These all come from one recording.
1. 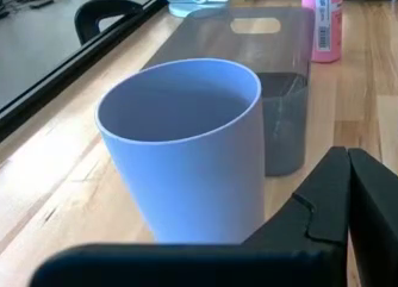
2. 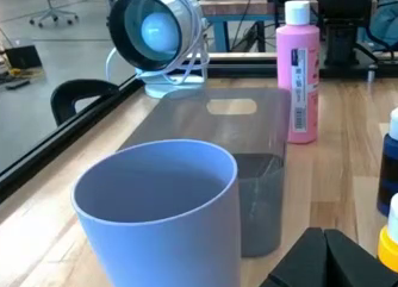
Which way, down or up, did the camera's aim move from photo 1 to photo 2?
up
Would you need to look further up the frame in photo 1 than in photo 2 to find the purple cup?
yes
